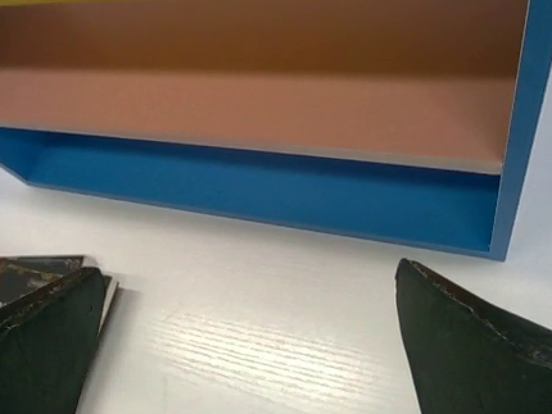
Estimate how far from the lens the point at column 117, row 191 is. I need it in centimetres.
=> About 52.0 centimetres.
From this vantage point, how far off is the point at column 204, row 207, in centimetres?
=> Estimated at 47.9 centimetres.
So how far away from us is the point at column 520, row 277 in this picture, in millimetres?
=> The point at column 520, row 277 sits about 373 millimetres away.
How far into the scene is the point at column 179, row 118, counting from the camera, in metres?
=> 0.354 metres from the camera.
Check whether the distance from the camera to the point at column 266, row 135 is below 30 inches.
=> yep
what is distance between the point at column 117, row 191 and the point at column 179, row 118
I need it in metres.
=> 0.197 metres or so.
